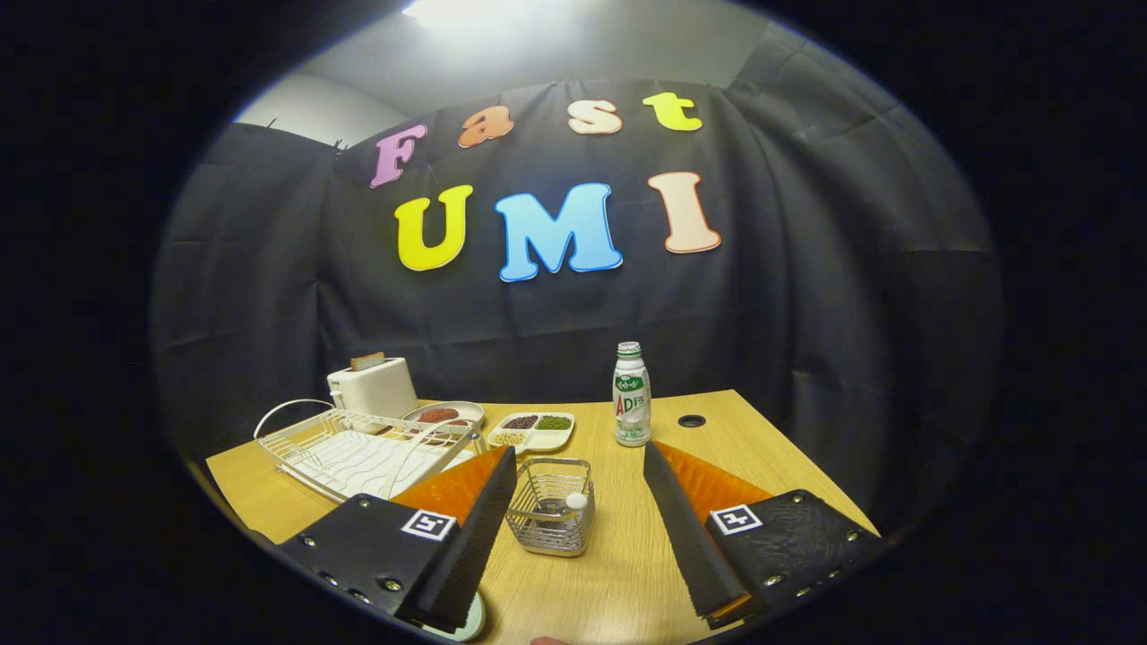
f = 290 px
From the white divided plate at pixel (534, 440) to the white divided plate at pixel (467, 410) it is 9.9in.
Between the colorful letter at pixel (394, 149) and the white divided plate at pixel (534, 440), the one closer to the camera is the white divided plate.
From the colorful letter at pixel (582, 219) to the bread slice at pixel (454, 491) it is 30.1in.
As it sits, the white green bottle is 7.3in tall.
